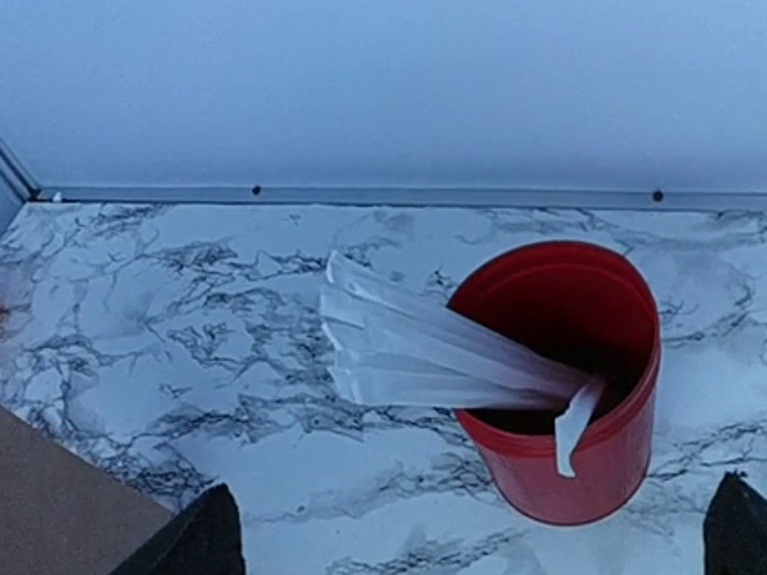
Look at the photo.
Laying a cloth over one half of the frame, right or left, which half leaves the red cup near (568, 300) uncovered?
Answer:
left
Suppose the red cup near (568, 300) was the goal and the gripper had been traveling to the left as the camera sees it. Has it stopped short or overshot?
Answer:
overshot
